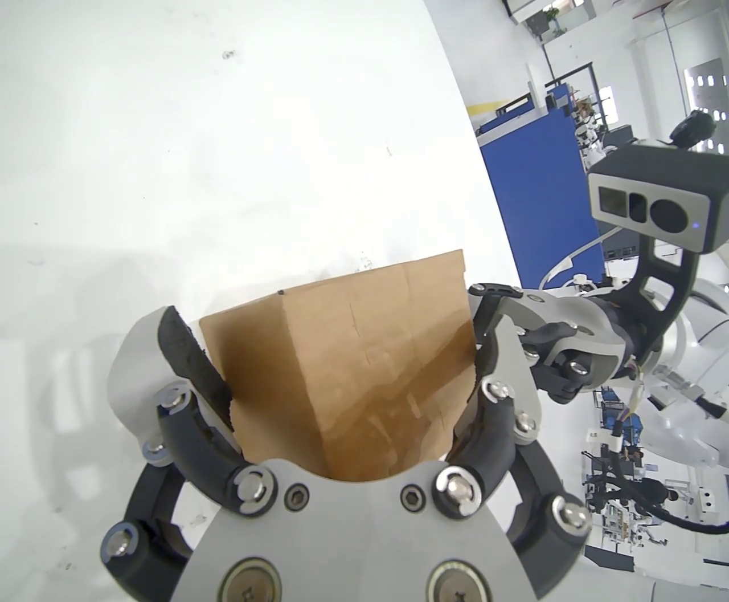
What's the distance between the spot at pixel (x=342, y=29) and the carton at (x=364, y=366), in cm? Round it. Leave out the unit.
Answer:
33
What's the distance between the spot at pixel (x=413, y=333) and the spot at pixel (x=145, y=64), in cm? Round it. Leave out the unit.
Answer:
19
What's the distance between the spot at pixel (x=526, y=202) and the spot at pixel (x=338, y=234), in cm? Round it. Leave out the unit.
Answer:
102
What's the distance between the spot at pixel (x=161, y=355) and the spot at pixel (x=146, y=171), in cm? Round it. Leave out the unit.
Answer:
10
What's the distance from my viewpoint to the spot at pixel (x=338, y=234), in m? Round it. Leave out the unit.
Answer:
0.21
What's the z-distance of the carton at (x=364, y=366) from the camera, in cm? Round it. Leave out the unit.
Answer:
9
